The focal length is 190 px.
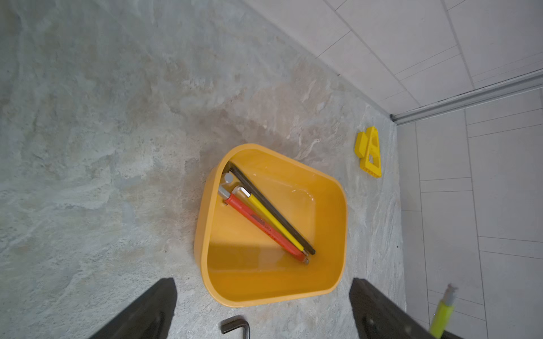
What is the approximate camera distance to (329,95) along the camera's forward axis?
444mm

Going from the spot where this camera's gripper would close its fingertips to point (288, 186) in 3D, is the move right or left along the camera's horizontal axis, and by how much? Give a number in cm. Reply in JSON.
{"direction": "right", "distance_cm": 4.3}

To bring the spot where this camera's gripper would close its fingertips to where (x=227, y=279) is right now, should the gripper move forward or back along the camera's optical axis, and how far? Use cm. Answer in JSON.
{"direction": "forward", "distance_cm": 14.0}

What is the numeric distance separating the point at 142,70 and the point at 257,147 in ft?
0.50

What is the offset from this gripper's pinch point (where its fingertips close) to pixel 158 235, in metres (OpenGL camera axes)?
(-0.117, -0.009, -0.116)

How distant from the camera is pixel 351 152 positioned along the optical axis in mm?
487

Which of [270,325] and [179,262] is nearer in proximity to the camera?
[179,262]

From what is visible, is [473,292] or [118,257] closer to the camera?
[118,257]

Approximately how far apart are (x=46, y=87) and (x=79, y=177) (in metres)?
0.08

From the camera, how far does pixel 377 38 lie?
0.40 metres

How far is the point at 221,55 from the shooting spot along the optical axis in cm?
27.9

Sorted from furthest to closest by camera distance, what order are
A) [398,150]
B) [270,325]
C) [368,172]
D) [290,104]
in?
1. [398,150]
2. [368,172]
3. [290,104]
4. [270,325]

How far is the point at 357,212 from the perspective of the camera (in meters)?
0.48

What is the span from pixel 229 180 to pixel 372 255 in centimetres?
46.5

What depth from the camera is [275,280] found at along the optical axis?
0.27 m

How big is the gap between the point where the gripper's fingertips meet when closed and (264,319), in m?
0.24

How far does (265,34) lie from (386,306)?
390 mm

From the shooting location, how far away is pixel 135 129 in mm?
207

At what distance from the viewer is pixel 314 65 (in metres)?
0.42

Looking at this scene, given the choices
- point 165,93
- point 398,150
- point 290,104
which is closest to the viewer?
point 165,93

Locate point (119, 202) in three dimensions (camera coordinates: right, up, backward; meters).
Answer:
(-0.146, -0.023, -0.193)

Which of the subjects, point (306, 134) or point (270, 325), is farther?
point (306, 134)

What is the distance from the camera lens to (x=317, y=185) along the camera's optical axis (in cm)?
33.0

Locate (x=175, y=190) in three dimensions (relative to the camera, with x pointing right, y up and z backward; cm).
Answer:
(-10.4, -1.4, -22.6)

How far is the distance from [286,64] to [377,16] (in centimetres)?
18.4

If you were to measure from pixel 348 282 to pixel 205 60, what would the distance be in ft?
1.61

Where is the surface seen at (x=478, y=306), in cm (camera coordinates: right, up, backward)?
(60.9, -33.8, -53.1)
